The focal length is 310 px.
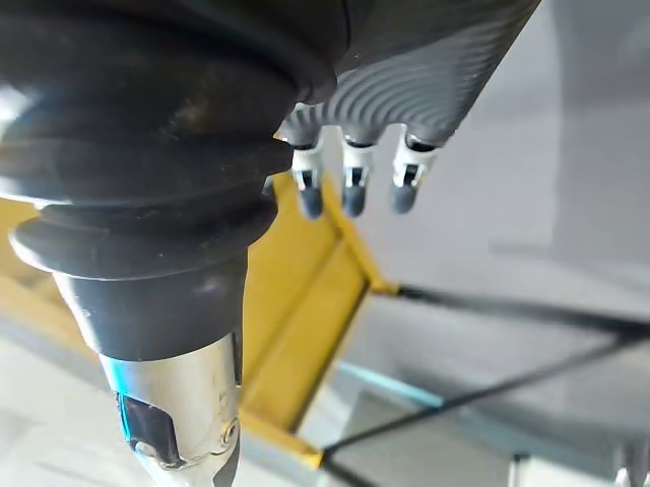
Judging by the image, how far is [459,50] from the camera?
0.089m

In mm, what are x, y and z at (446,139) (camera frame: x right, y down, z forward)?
(58, -54, 142)

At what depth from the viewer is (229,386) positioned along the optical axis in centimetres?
8.5

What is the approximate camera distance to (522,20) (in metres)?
0.081

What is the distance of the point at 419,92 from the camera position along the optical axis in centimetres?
10.8

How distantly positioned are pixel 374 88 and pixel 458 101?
0.032 meters

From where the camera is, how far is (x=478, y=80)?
0.103m

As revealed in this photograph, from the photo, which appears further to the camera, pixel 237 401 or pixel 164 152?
pixel 237 401

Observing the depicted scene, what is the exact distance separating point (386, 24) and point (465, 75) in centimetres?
4.0

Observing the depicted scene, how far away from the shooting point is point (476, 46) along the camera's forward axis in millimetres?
88

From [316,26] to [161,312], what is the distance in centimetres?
6.8

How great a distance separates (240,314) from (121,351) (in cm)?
2.7

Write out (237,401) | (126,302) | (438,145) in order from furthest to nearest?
(438,145), (237,401), (126,302)

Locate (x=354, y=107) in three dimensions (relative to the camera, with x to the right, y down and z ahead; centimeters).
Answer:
(1.3, -5.6, 11.5)

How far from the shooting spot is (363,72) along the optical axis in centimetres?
9.7

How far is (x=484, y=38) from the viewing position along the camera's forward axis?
3.35 inches

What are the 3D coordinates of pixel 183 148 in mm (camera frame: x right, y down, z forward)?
(-22, -18, 51)

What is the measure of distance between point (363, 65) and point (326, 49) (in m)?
0.025

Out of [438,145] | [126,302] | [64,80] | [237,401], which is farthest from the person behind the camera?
[438,145]

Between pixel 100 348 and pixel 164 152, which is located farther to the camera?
pixel 100 348

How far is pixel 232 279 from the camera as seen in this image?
7.1cm

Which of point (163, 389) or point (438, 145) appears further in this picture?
point (438, 145)

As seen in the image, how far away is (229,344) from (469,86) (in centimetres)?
11.2
